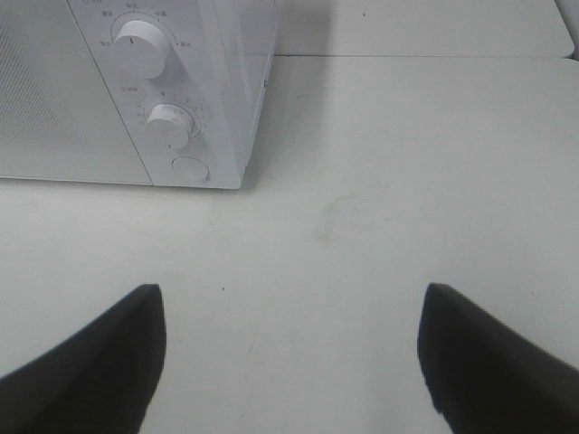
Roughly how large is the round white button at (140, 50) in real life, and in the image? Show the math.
Real span ≈ 3.9 cm
Edge pixels: (128, 73), (155, 26)
Span in pixels = √((155 - 128)² + (73 - 26)²) = 54 px
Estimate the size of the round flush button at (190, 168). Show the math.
Real span ≈ 3.6 cm
Edge pixels: (173, 163), (209, 175)
Span in pixels = √((209 - 173)² + (175 - 163)²) = 38 px
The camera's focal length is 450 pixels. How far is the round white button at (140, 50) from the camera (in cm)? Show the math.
Depth = focal length × real span / span in pixels = 450 × 3.9 / 54 = 32.5 cm
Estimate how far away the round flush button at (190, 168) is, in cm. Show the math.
Depth = focal length × real span / span in pixels = 450 × 3.6 / 38 = 42.6 cm
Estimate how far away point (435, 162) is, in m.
0.480
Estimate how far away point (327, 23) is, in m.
0.654
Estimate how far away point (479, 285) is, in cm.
39.0
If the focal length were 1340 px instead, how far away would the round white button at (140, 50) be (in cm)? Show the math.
Depth = focal length × real span / span in pixels = 1340 × 3.9 / 54 = 96.8 cm
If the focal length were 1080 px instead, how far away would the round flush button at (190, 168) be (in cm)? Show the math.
Depth = focal length × real span / span in pixels = 1080 × 3.6 / 38 = 102.3 cm
